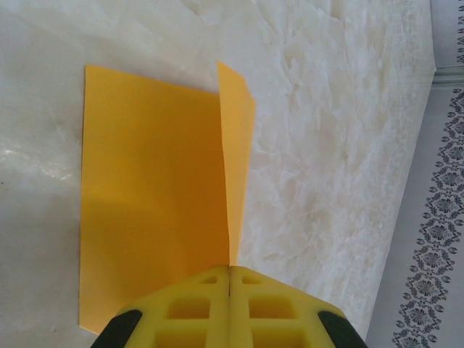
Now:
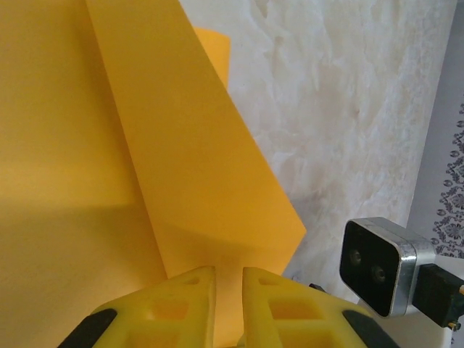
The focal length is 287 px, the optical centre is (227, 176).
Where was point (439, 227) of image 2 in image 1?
[411, 282]
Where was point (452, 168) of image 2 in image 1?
[424, 228]
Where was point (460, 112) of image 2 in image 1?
[432, 179]
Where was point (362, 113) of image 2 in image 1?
[350, 159]
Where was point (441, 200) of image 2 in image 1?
[414, 257]
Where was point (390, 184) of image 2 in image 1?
[369, 230]
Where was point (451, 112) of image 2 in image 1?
[424, 179]
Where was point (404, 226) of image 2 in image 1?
[380, 277]
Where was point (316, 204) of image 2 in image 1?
[308, 225]
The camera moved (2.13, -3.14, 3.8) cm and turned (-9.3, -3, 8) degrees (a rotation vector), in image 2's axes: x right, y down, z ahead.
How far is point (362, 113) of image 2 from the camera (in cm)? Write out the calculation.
Match in image 1: (350, 159)
Lens distortion: small
Without the rotation = (350, 159) rotated by (9.3, 3, -8) degrees = (365, 91)
Disparity in y = 91 − 113 = -22 px
Pixels from centre = 91 − 176 = -85 px
Depth = (focal length × move down − pixels from centre × move ahead) ÷ disparity = (287 × (-3.14) − (-85) × 3.8) ÷ (-22) = (-901.18 − (-323)) ÷ (-22) = -578.18 ÷ (-22) = 26.3 cm
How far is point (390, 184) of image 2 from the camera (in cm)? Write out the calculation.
Match in image 1: (369, 230)
Lens distortion: small
Without the rotation = (369, 230) rotated by (9.3, 3, -8) degrees = (389, 162)
Disparity in y = 162 − 184 = -22 px
Pixels from centre = 162 − 176 = -14 px
Depth = (focal length × move down − pixels from centre × move ahead) ÷ disparity = (287 × (-3.14) − (-14) × 3.8) ÷ (-22) = (-901.18 − (-53.2)) ÷ (-22) = -847.98 ÷ (-22) = 38.5 cm
